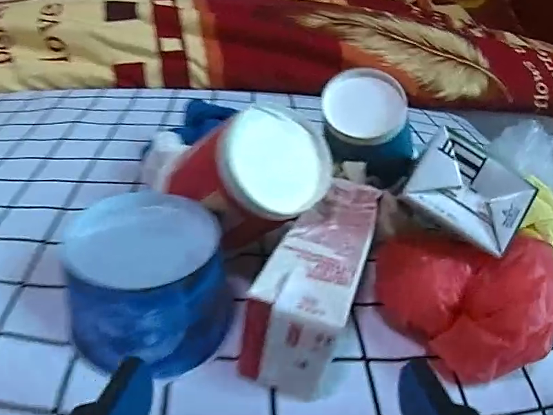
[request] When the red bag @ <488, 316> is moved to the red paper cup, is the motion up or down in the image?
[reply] up
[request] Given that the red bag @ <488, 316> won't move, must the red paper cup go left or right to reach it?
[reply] right
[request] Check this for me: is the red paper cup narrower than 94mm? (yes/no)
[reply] yes
